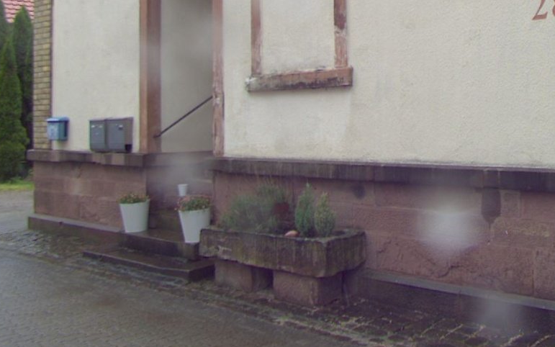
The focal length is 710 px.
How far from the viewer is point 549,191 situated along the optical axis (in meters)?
5.06

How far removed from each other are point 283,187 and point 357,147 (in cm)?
88

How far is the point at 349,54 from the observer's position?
6452mm

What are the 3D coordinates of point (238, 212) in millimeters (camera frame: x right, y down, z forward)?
(-344, 336, 6801)

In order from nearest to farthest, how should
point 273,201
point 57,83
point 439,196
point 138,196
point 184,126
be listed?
point 439,196, point 273,201, point 138,196, point 184,126, point 57,83

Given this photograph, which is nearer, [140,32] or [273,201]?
[273,201]

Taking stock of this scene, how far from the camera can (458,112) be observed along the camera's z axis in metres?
5.65

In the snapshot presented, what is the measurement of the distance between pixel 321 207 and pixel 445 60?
5.52 feet

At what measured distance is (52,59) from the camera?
10742mm

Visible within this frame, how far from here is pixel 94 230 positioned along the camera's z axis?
32.5 ft

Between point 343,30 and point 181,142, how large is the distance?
346cm

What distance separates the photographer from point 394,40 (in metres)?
6.10

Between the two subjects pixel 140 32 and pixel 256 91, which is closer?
pixel 256 91

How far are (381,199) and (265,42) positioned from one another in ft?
6.99

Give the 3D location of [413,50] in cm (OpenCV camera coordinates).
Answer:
(116, -100, 596)

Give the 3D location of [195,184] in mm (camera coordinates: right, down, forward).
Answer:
(-1012, 124, 9260)

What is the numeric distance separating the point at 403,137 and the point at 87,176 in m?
5.38

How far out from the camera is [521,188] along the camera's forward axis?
5.25 meters

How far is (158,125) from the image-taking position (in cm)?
905

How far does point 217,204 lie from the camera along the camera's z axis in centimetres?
779

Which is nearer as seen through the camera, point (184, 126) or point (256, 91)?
point (256, 91)

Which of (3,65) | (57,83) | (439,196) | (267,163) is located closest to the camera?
(439,196)

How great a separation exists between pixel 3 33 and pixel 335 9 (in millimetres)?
13916
